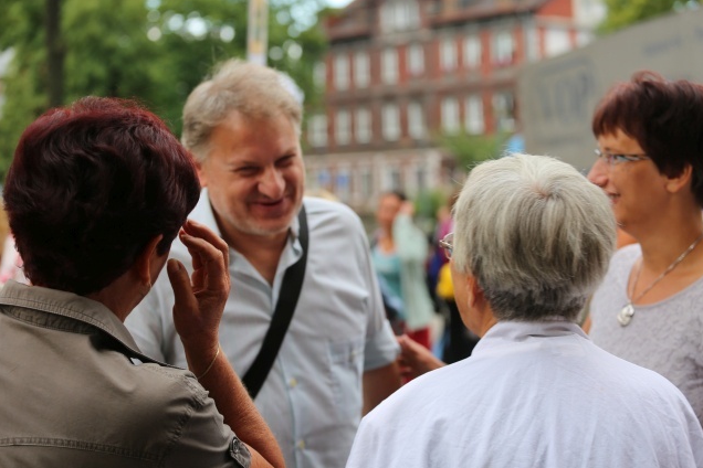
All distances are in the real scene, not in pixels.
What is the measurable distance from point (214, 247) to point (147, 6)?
24.5 meters

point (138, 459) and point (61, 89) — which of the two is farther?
point (61, 89)

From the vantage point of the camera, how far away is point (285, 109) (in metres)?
3.02

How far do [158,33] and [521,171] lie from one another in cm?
2776

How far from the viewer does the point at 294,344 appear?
2.99 metres

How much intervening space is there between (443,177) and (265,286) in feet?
177

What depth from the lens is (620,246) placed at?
3.90m

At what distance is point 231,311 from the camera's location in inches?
114

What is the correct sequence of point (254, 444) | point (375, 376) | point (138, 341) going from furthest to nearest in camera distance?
point (375, 376) → point (138, 341) → point (254, 444)

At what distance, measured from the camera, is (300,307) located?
9.96 ft

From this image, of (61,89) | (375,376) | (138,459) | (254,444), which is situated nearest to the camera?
(138,459)

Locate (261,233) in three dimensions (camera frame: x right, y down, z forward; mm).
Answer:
(-279, -2, 2982)

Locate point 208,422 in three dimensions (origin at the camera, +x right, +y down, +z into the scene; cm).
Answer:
(-27, 35, 179)

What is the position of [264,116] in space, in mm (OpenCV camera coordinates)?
(-268, -363, 2973)

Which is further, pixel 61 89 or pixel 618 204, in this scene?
pixel 61 89

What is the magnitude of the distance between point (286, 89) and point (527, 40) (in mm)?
52514

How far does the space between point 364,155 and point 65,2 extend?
130ft

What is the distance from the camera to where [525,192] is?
6.32 feet

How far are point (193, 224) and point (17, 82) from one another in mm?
22031

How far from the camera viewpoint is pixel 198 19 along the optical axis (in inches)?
1296

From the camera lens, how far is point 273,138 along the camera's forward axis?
9.80ft

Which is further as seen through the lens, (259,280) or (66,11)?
(66,11)

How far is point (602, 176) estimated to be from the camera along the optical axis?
303 cm
